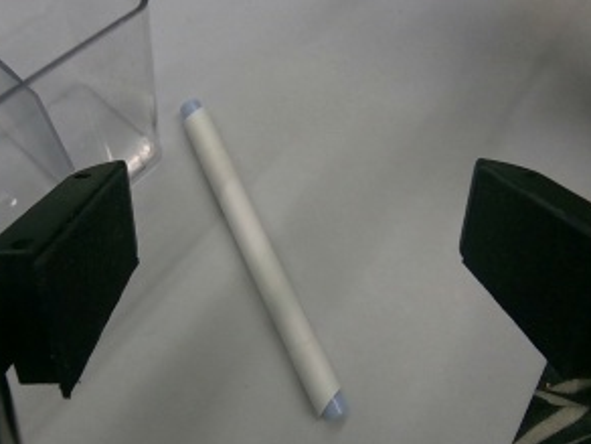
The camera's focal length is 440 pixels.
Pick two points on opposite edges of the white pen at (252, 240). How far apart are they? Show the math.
Actual size: about 14.5 cm
Opposite edges: (187, 102), (337, 419)
Size in pixels = sqrt((337 - 187)^2 + (419 - 102)^2) = 351 px
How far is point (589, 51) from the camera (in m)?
0.270
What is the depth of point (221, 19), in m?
0.240
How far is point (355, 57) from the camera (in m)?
0.242
